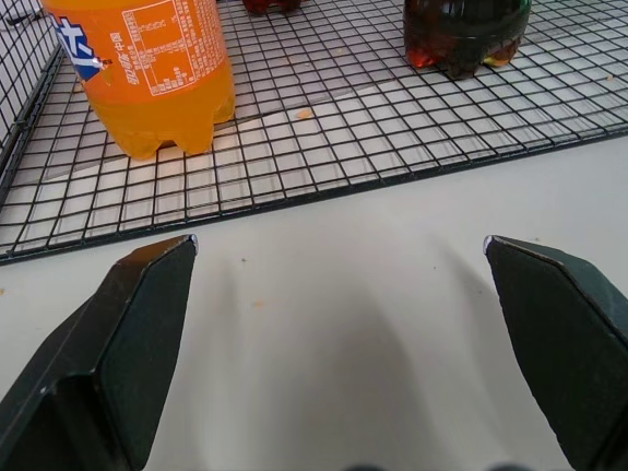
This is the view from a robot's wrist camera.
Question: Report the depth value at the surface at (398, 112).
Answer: 8.6 inches.

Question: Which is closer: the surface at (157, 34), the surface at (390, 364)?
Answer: The surface at (390, 364).

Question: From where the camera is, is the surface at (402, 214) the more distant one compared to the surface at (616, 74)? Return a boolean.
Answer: False

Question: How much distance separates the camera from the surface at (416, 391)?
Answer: 4.7 inches.

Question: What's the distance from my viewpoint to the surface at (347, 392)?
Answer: 4.7 inches.

